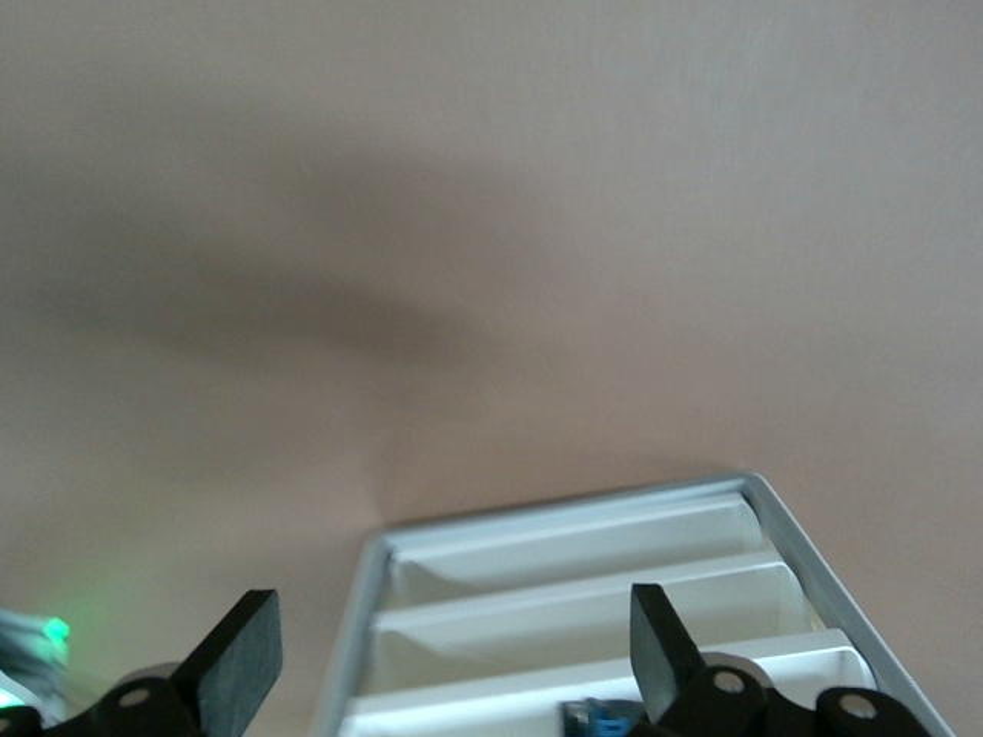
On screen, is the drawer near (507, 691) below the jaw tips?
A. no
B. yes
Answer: B.
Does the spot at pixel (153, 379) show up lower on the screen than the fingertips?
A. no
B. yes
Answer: A.
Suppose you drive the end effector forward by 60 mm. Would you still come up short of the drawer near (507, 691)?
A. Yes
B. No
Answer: A.
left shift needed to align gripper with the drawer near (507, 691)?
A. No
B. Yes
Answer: A.
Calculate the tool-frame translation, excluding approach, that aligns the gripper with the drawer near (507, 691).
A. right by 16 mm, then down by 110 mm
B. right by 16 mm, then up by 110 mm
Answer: A.
